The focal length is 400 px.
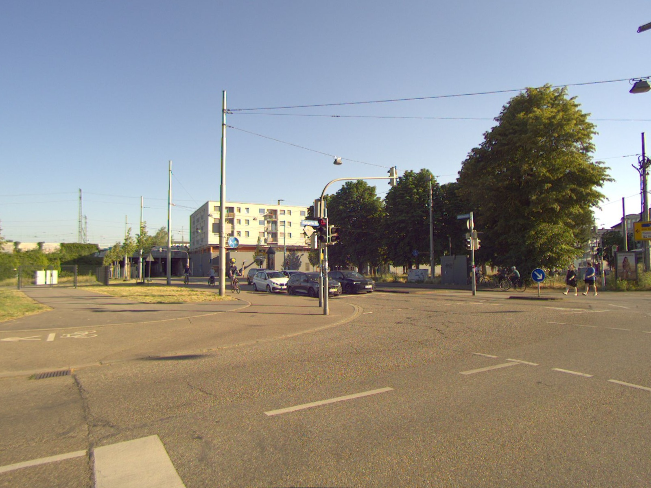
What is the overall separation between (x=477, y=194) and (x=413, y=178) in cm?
1388

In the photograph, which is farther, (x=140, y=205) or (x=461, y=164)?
(x=140, y=205)

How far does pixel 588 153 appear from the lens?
112ft

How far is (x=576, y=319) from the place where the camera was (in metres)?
10.6

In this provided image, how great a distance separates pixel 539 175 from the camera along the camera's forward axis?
31.9 m

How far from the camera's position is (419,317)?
11.6 meters

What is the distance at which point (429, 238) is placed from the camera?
50.1 meters

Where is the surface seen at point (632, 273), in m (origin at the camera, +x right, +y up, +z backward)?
(21.77, -2.01, -29.34)

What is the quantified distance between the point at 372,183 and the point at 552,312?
46.0 m

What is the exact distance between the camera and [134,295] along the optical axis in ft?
63.6

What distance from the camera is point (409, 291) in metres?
22.0

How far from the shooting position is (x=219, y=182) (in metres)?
20.9

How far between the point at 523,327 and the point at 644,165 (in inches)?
1069

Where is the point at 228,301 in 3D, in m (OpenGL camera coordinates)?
(-3.97, -2.26, -16.14)

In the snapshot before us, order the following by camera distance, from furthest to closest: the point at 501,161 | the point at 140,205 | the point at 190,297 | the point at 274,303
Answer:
the point at 140,205 → the point at 501,161 → the point at 190,297 → the point at 274,303

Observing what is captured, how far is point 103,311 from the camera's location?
1294cm

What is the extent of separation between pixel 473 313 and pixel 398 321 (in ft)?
8.02

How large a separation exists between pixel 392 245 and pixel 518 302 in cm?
4502

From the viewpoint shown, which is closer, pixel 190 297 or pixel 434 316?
pixel 434 316

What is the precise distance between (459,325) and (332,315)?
4100 millimetres

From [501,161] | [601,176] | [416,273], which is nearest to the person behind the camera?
[601,176]

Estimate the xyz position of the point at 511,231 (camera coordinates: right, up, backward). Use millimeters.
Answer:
(14988, 958, -32976)
